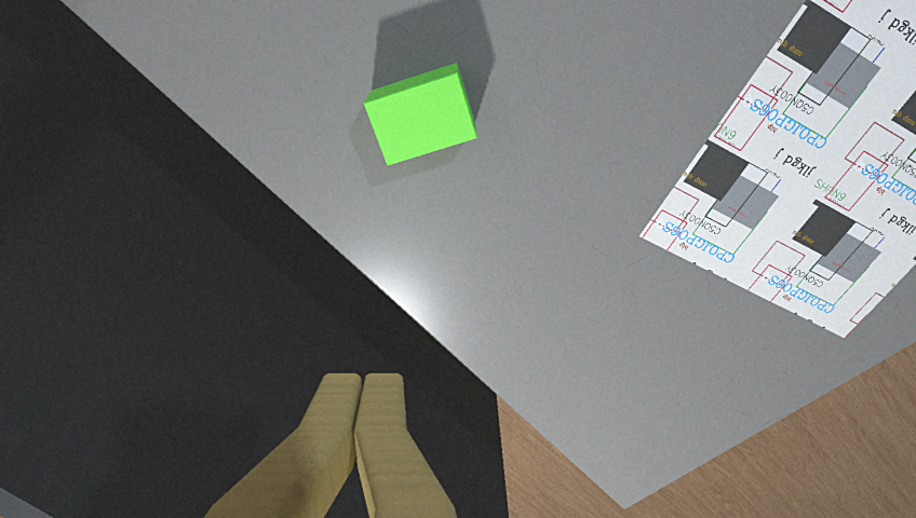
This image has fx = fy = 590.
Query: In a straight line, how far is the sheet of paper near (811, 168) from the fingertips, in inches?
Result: ~16.5 inches
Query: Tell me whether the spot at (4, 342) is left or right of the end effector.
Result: left
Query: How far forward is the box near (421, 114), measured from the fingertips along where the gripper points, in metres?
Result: ~0.265 metres
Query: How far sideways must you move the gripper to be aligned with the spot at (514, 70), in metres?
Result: right 0.064 metres
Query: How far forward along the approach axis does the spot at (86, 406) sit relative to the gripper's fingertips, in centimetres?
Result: ~20.0 centimetres
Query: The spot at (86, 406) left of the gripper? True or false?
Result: true
